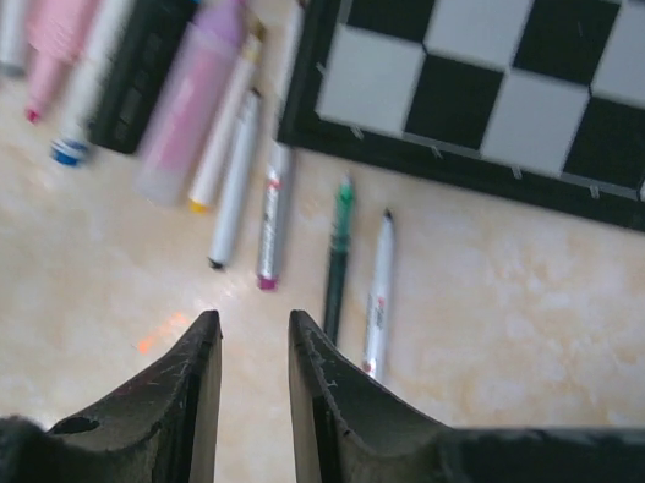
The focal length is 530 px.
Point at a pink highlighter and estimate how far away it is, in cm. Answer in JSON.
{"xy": [213, 39], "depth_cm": 22.6}
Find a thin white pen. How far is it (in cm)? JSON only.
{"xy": [245, 137], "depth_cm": 23.9}
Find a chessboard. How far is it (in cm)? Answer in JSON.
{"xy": [559, 82], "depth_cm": 21.7}
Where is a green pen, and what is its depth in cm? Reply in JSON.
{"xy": [346, 193], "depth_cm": 24.6}
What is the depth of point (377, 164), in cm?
22.8
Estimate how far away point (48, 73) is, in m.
0.23
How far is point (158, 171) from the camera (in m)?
0.24
